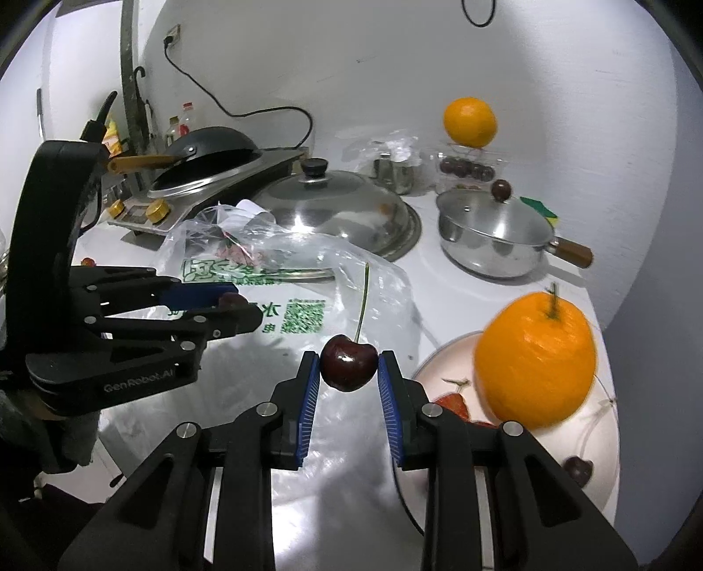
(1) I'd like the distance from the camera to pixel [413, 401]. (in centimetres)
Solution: 8.7 cm
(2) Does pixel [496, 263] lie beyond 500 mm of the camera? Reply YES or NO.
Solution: NO
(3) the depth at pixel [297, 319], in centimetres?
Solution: 27.0 cm
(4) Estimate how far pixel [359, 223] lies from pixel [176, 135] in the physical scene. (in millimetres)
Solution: 852 mm
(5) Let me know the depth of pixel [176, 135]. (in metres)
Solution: 0.708 m
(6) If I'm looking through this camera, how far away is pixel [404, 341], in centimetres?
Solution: 18.8 cm
